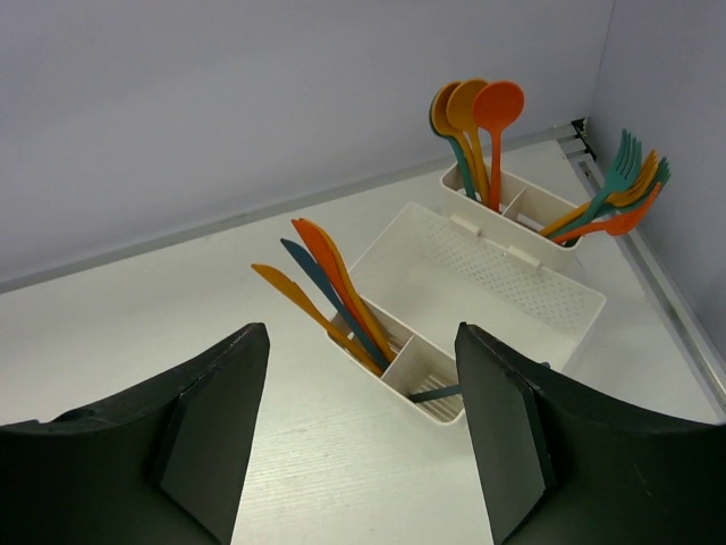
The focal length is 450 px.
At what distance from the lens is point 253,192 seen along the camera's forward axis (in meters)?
0.632

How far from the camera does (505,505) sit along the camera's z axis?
0.098 metres

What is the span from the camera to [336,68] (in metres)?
0.498

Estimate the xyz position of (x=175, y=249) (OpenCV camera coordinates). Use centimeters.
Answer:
(-26.3, -3.1, 63.7)

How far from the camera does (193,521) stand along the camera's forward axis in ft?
0.289

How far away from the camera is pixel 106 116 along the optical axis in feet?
1.663

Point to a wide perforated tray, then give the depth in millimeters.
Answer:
(499, 284), 449 millimeters

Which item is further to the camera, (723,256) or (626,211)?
(723,256)

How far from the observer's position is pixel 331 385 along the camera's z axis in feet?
1.549

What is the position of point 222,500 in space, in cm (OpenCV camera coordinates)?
(-3.2, 5.5, 10.6)

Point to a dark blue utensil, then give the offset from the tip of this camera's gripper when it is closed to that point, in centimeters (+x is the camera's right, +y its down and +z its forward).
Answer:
[438,393], offset (6.3, 7.6, 20.4)

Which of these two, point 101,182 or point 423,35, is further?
point 101,182

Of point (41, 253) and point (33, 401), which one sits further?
point (41, 253)

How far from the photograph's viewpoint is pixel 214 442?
100 mm

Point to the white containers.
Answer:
(397, 382)

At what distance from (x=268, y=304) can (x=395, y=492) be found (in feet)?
0.846

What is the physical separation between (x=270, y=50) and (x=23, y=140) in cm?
31.3

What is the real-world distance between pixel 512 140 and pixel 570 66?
11.1 centimetres

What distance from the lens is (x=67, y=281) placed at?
65.8cm

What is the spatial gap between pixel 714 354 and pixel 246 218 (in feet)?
1.864
